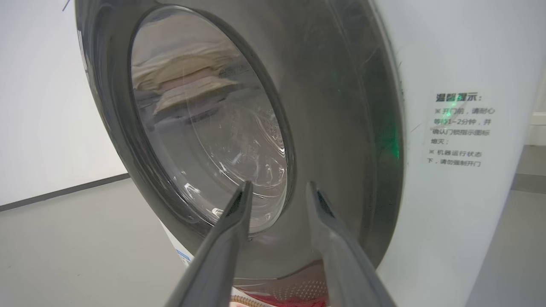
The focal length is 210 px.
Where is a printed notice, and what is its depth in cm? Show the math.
Pixel: (461, 113)
Edges: (456, 167), (464, 92)
Span in pixels = √((464 - 456)² + (167 - 92)²) = 75 px
Actual span ≈ 5.1 cm
Distance = focal length · actual span / span in pixels = 210 · 5.1 / 75 = 14.3 cm
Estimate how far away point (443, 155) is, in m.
0.15
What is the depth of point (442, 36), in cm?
11.9
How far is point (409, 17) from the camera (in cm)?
12.7
